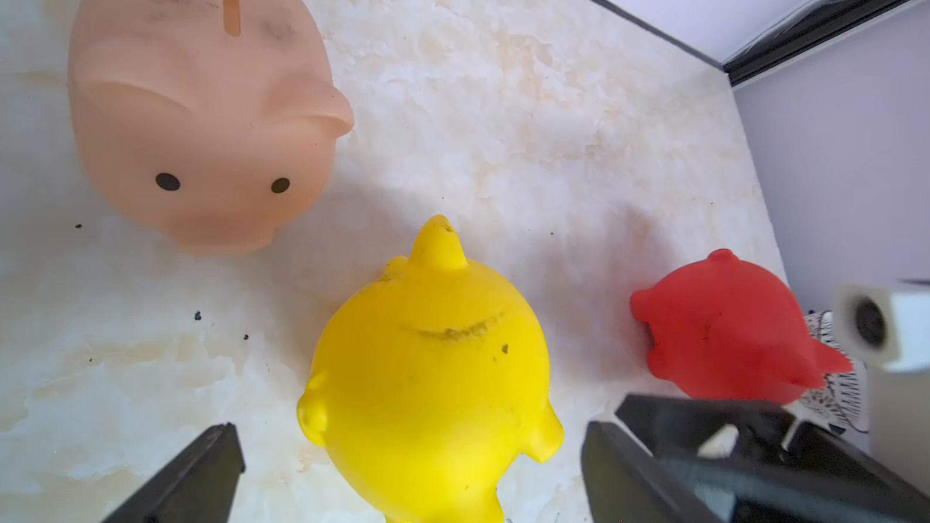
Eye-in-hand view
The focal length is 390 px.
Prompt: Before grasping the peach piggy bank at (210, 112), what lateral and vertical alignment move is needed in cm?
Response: Left: 6.2 centimeters; up: 6.2 centimeters

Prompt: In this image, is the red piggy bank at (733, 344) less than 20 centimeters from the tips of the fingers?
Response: No

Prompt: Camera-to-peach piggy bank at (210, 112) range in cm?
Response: 12.4 centimeters

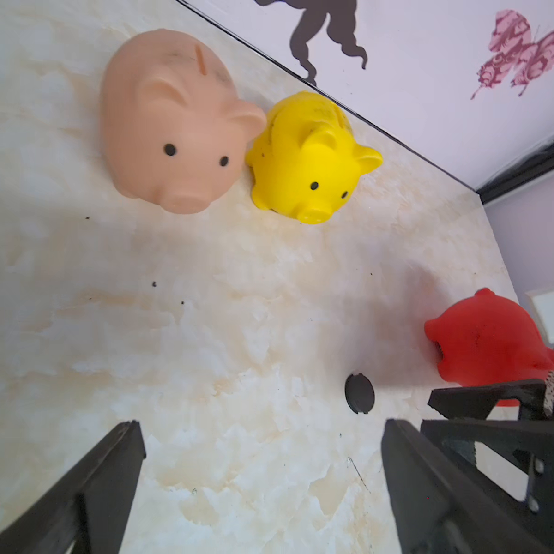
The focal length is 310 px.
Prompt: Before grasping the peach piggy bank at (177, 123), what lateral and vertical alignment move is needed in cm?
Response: Left: 4.8 centimeters; up: 7.5 centimeters

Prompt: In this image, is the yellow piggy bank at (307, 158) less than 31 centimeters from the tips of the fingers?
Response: Yes

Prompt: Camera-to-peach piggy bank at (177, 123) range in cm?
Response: 18.5 centimeters

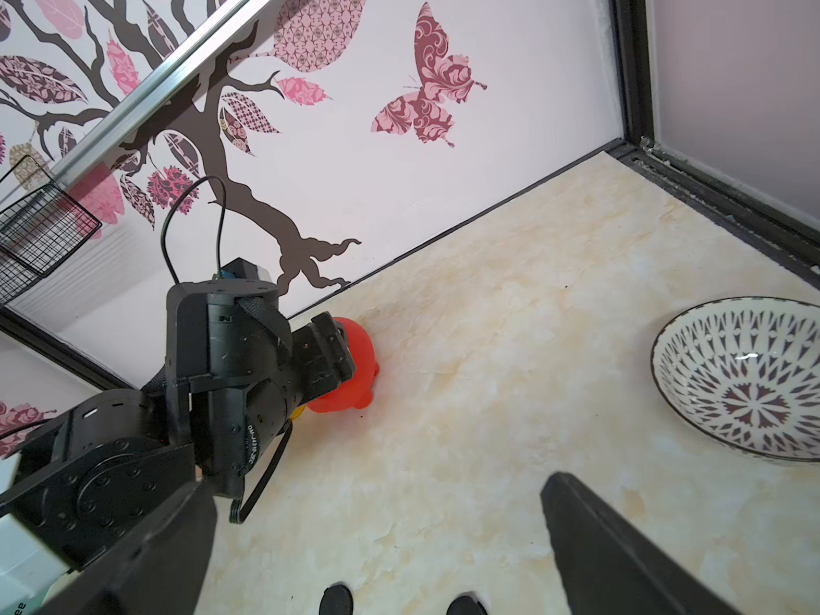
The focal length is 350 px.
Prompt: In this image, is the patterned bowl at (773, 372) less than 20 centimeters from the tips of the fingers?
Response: No

